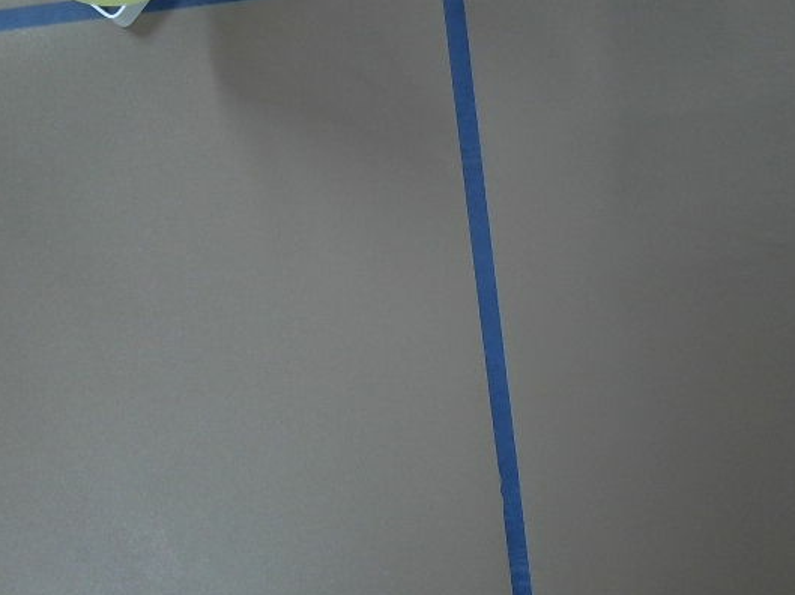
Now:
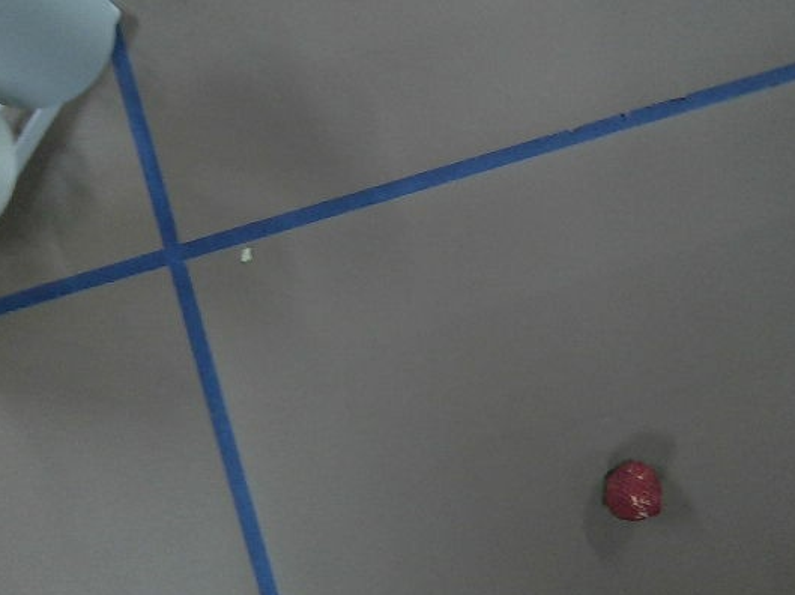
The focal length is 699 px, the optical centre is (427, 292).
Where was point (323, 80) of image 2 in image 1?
out of view
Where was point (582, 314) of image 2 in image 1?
out of view
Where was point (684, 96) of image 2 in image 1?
out of view
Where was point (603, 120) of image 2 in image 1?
out of view
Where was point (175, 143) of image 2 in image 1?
out of view
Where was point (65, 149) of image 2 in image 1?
out of view
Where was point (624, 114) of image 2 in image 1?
out of view
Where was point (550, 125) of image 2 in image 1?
out of view
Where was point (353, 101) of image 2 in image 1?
out of view
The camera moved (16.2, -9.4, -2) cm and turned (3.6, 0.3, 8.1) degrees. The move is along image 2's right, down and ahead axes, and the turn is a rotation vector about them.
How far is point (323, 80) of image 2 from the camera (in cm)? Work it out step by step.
Same point in image 1: out of view, so can't triangulate
Depth ≈ 36.4 cm
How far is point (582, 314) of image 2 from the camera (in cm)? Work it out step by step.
Same point in image 1: out of view, so can't triangulate
Depth ≈ 37.0 cm
